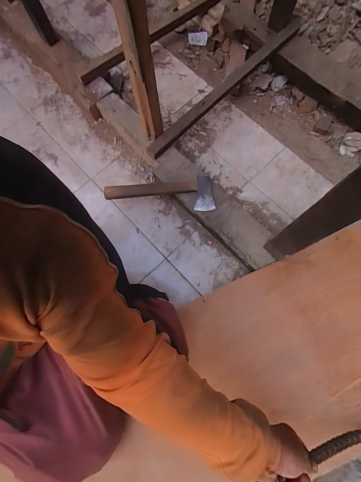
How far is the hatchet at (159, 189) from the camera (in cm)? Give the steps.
Opposite edges: (105, 198), (211, 186)
Physical size ≈ 33.5 cm
Size in the image = √((211 − 105)² + (198 − 186)²) = 107 px
Focal length ≈ 230 px
Depth = focal length × physical size ÷ size in the image = 230 × 33.5 ÷ 107 = 72.0 cm
